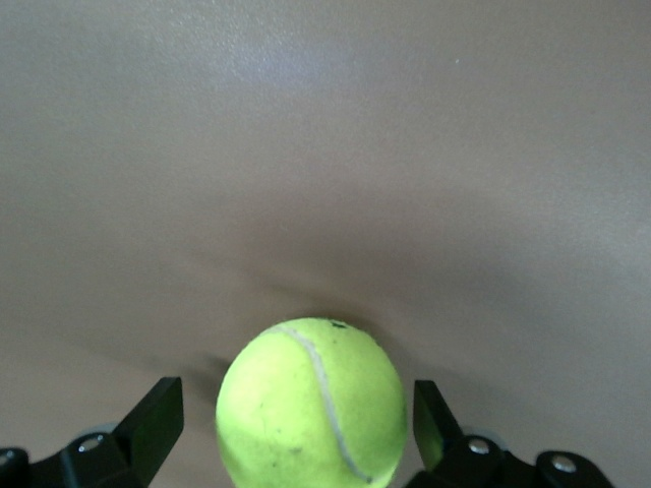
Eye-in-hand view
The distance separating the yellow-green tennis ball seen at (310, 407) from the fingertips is 2 in.
